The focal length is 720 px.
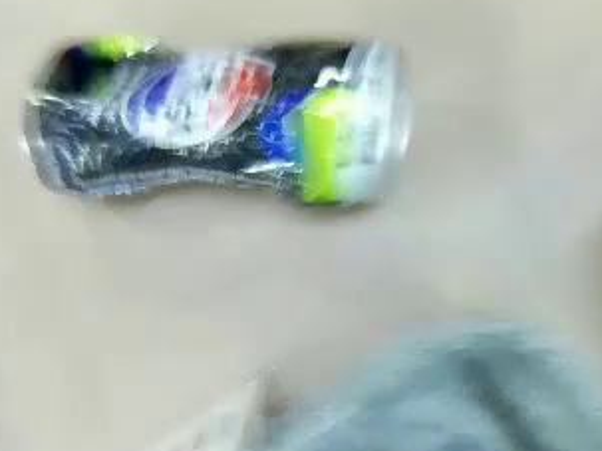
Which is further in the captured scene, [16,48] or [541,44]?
[16,48]

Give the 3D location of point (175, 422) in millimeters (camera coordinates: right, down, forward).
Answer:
(-50, 76, 273)

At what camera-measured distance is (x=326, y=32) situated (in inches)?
11.36

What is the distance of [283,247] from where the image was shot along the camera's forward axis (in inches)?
10.90

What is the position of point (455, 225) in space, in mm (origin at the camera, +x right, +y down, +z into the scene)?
(58, 0, 265)

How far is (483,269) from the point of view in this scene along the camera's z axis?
260 mm

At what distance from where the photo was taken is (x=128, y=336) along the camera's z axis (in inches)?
11.16

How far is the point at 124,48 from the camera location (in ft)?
0.863

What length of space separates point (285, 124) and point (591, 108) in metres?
0.121

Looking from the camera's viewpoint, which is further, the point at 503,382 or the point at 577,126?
the point at 577,126

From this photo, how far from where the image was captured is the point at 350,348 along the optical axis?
0.265m

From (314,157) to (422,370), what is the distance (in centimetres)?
8.1

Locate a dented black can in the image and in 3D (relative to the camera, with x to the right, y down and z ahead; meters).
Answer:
(215, 122), at (-0.029, -0.035, 0.241)

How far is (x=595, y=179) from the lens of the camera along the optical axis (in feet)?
0.843

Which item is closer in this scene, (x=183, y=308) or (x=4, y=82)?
(x=183, y=308)

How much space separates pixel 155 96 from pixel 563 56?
156mm

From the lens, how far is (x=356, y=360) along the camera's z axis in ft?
0.864

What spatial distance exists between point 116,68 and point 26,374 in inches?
5.27
